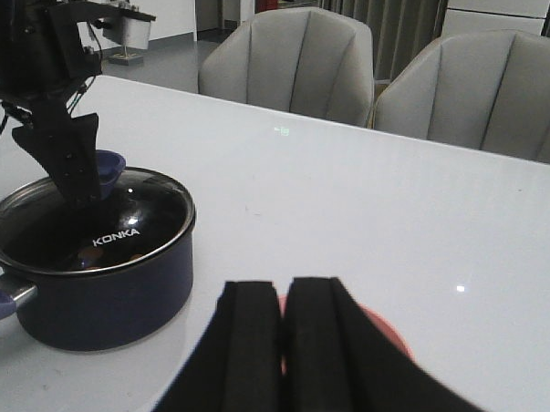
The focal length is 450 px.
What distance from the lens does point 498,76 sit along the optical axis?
1029mm

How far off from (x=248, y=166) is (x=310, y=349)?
0.634 m

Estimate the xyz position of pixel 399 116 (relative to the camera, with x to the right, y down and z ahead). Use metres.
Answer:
(0.291, -0.211, 1.051)

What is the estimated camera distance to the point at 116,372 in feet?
1.209

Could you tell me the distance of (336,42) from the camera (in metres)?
1.140

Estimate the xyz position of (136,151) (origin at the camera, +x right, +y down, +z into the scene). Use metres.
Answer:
(-0.229, -0.090, 0.740)

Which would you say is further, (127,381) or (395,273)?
(395,273)

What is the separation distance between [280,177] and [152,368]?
0.374 m

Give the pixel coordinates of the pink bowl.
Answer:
(389, 334)

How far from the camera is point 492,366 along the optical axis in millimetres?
393

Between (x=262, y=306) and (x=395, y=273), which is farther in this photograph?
(x=395, y=273)

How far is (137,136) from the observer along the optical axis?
798mm

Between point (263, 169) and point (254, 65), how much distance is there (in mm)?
617

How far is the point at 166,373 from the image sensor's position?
1.215 ft

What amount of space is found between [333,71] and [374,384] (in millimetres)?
1146

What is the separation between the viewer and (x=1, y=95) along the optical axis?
12.84 inches

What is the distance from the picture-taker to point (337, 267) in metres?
0.500

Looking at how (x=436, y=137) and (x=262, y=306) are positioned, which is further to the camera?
(x=436, y=137)
